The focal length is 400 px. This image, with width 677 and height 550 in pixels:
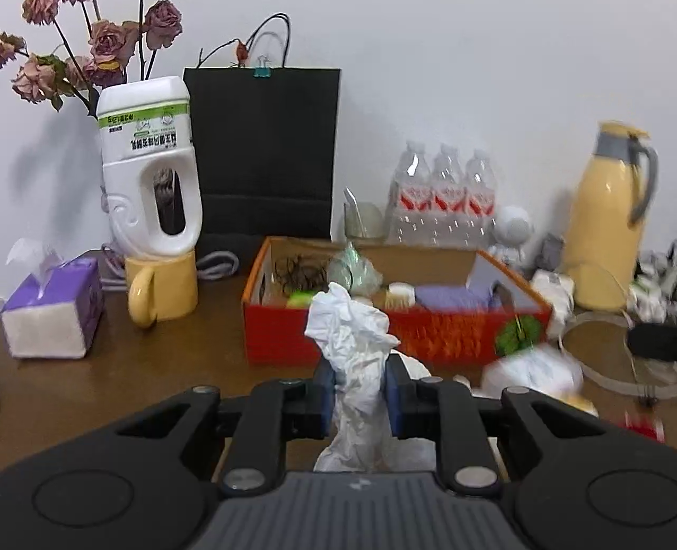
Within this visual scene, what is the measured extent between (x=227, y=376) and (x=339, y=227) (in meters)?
0.41

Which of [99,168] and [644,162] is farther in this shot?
[99,168]

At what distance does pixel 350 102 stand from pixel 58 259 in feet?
1.72

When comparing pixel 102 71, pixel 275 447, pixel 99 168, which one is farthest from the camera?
pixel 99 168

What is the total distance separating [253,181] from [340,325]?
496 millimetres

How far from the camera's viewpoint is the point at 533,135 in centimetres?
66.7

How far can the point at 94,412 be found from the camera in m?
0.29

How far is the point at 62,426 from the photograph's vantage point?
262mm

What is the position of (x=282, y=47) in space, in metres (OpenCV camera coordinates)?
(-0.101, -0.388, 0.597)

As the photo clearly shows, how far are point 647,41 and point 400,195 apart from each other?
0.71 m

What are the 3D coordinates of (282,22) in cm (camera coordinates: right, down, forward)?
(-10.2, -43.4, 57.9)

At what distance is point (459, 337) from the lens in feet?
1.27

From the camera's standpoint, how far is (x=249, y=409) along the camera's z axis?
0.09 meters

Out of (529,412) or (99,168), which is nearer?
(529,412)

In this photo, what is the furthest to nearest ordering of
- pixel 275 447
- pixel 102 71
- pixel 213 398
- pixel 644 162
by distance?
pixel 644 162, pixel 102 71, pixel 213 398, pixel 275 447

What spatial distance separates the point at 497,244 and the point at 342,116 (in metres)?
0.37

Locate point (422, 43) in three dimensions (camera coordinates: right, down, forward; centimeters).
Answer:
(14.4, -41.0, 60.4)

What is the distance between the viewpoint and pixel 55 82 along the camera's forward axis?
428 millimetres

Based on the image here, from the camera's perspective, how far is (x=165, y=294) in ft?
1.47

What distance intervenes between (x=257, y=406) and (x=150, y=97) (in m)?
0.41

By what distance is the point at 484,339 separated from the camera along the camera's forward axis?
0.39m

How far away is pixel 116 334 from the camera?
1.357ft

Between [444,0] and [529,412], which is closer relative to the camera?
[529,412]
